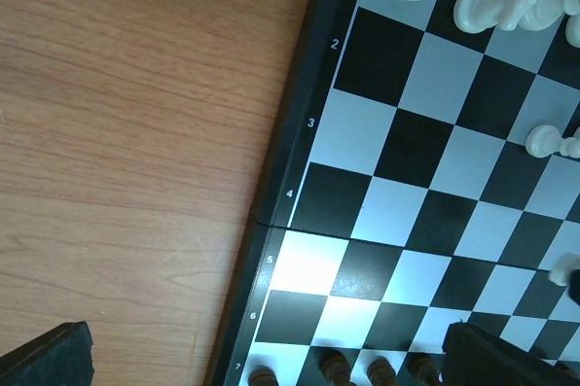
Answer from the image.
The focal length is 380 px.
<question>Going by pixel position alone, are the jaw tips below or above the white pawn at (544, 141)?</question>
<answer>below</answer>
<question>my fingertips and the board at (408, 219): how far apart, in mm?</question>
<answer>119</answer>
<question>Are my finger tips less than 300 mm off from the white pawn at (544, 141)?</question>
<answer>yes</answer>
